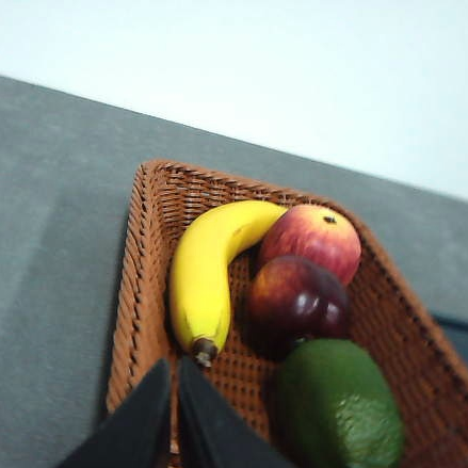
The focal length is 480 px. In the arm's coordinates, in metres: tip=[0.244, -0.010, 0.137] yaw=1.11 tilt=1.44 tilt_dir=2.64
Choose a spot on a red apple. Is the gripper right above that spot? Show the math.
Red apple: at (312, 240)
Spot straight below the gripper: below the image
Error right in the image: about 0.107 m
Error up in the image: about 0.204 m
Image right, in the arm's axes = (cos(yaw), sin(yaw)) = (cos(1.11), sin(1.11)) = (0.445, 0.896)
Image up, in the arm's axes = (-sin(yaw), cos(yaw)) = (-0.896, 0.445)
Move = error right * image right + error up * image up = 0.107 * (0.445, 0.896) + 0.204 * (-0.896, 0.445) = (-0.135, 0.187) m
Target = tip + move = (0.244, -0.010) + (-0.135, 0.187) = (0.109, 0.177) m
Length of the move = sqrt((-0.135)^2 + 0.187^2) = 0.231 m
Lined up (within 0.02 m)? 0.231 >= 0.02, so no
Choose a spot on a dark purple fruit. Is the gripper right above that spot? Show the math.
Dark purple fruit: at (294, 304)
Spot straight below the gripper: below the image
Error right in the image: about 0.088 m
Error up in the image: about 0.144 m
Image right, in the arm's axes = (cos(yaw), sin(yaw)) = (cos(1.11), sin(1.11)) = (0.445, 0.896)
Image up, in the arm's axes = (-sin(yaw), cos(yaw)) = (-0.896, 0.445)
Move = error right * image right + error up * image up = 0.088 * (0.445, 0.896) + 0.144 * (-0.896, 0.445) = (-0.090, 0.143) m
Target = tip + move = (0.244, -0.010) + (-0.090, 0.143) = (0.154, 0.133) m
Length of the move = sqrt((-0.090)^2 + 0.143^2) = 0.169 m
Lined up (within 0.02 m)? 0.169 >= 0.02, so no
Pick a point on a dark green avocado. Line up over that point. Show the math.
Dark green avocado: at (339, 412)
Spot straight below the gripper: below the image
Error right in the image: about 0.095 m
Error up in the image: about 0.069 m
Image right, in the arm's axes = (cos(yaw), sin(yaw)) = (cos(1.11), sin(1.11)) = (0.445, 0.896)
Image up, in the arm's axes = (-sin(yaw), cos(yaw)) = (-0.896, 0.445)
Move = error right * image right + error up * image up = 0.095 * (0.445, 0.896) + 0.069 * (-0.896, 0.445) = (-0.020, 0.116) m
Target = tip + move = (0.244, -0.010) + (-0.020, 0.116) = (0.224, 0.106) m
Length of the move = sqrt((-0.020)^2 + 0.116^2) = 0.118 m
Lined up before moving (within 0.02 m)? 0.118 >= 0.02, so no
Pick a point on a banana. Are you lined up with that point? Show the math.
Banana: at (208, 272)
Spot straight below the gripper: below the image
Error right in the image: about 0.037 m
Error up in the image: about 0.164 m
Image right, in the arm's axes = (cos(yaw), sin(yaw)) = (cos(1.11), sin(1.11)) = (0.445, 0.896)
Image up, in the arm's axes = (-sin(yaw), cos(yaw)) = (-0.896, 0.445)
Move = error right * image right + error up * image up = 0.037 * (0.445, 0.896) + 0.164 * (-0.896, 0.445) = (-0.130, 0.106) m
Target = tip + move = (0.244, -0.010) + (-0.130, 0.106) = (0.114, 0.096) m
Length of the move = sqrt((-0.130)^2 + 0.106^2) = 0.168 m
Lined up (within 0.02 m)? 0.168 >= 0.02, so no
